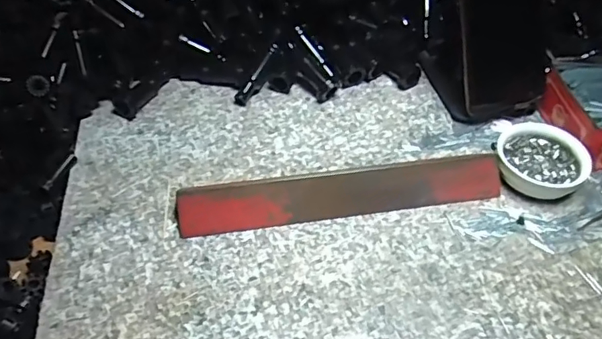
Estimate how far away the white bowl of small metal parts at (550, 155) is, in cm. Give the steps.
Edges: (496, 160), (592, 160)
Real size ≈ 8.0 cm
Apparent size = 592 − 496 = 96 px
Focal length ≈ 520 px
Distance = focal length × real size ÷ apparent size = 520 × 8.0 ÷ 96 = 43.3 cm
